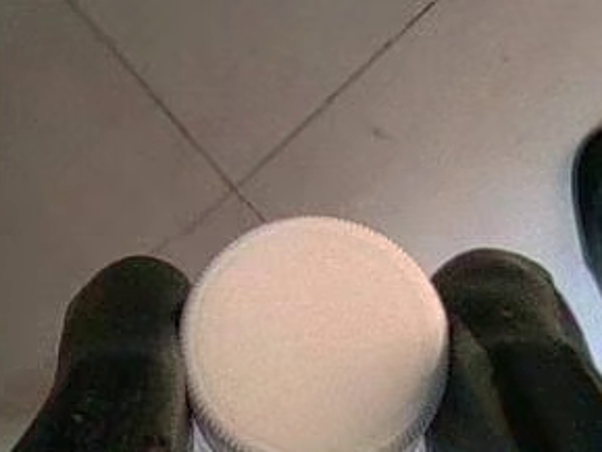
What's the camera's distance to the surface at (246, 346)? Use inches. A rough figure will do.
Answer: 3 in
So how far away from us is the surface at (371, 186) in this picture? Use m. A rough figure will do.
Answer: 0.63 m
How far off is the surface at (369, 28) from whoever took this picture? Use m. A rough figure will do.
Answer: 0.61 m
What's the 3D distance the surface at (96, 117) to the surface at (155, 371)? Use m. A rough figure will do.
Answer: 0.62 m
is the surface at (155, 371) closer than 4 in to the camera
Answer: Yes
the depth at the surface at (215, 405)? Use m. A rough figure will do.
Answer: 0.08 m
